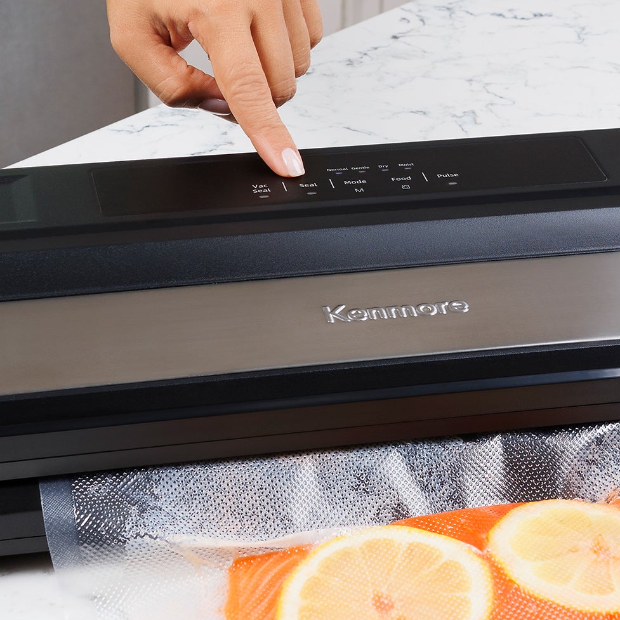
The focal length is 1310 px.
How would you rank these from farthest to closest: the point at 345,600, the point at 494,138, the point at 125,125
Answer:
the point at 125,125, the point at 494,138, the point at 345,600

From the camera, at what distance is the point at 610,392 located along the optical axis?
637 mm

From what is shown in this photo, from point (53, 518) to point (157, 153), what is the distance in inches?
17.1

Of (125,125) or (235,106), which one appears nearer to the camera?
(235,106)

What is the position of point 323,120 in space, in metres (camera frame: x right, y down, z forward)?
(0.01, -0.15, 1.02)

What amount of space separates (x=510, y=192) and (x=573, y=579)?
24 centimetres

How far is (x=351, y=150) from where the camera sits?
30.3 inches

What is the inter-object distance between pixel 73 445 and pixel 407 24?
70 centimetres

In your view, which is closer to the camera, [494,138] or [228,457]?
[228,457]

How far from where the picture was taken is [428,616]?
54 centimetres

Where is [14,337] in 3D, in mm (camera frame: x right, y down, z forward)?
(-138, 13, 617)

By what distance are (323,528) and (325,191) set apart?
0.66ft

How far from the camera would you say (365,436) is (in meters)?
0.63

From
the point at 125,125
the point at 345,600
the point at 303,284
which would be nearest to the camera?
the point at 345,600

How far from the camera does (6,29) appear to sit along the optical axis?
209 centimetres

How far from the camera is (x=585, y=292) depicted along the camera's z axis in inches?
26.1

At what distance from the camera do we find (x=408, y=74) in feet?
3.60

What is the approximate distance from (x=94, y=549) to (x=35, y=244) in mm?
162

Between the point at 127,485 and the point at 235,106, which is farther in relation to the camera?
the point at 235,106

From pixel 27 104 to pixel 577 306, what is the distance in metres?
1.69

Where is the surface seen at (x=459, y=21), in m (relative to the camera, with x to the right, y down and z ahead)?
(0.13, -0.26, 1.19)

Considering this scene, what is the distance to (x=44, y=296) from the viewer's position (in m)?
0.64

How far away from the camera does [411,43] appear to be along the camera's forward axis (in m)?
1.15
